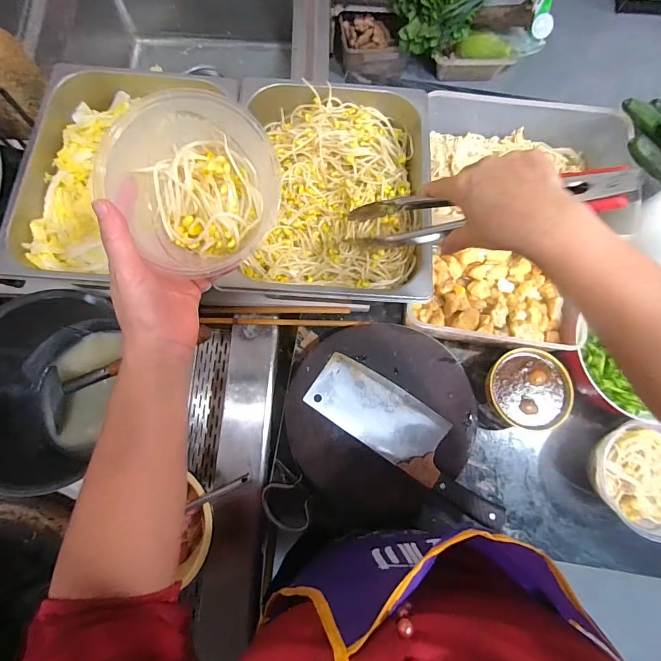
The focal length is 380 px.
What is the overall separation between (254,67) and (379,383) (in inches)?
34.85

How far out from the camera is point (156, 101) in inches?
11.55

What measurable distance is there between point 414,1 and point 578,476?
66.47 inches

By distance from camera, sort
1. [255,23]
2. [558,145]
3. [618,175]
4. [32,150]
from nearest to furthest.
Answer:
[618,175]
[32,150]
[558,145]
[255,23]

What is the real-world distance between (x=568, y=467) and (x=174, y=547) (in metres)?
0.520

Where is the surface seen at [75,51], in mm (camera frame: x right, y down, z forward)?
(-486, -532, 720)

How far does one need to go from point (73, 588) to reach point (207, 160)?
35.6 cm

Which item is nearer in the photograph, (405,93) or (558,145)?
(405,93)

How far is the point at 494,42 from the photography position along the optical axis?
5.227 ft

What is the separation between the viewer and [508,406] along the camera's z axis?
50.4 cm

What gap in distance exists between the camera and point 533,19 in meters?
1.552

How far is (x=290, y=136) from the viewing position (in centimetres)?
55.4

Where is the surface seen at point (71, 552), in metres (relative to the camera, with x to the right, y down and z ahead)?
(-0.193, 0.166, 0.281)

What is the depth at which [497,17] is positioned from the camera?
155.2 centimetres

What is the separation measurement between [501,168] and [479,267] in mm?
269

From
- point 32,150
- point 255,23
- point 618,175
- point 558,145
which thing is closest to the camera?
point 618,175

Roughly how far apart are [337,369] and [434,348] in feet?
0.458

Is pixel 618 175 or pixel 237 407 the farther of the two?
pixel 237 407

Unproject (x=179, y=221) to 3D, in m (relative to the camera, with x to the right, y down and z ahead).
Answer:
(-0.139, -0.100, 0.347)

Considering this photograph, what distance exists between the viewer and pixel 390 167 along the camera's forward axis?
0.545 meters

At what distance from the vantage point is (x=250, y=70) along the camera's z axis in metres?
0.945

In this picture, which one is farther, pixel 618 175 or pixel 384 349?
pixel 384 349

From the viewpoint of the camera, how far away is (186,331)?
1.043 ft
